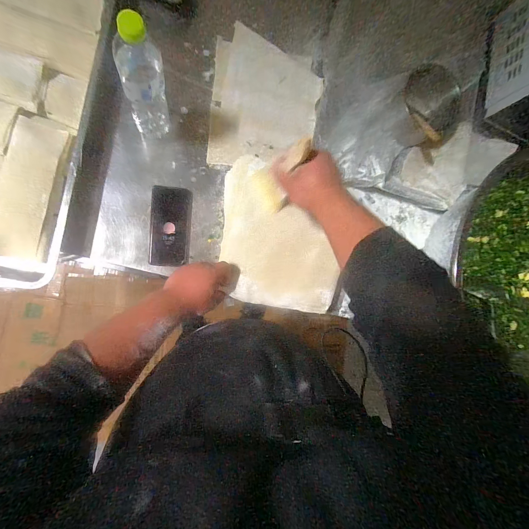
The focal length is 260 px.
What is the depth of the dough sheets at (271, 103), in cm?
56.9
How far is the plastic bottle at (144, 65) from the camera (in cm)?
43.2
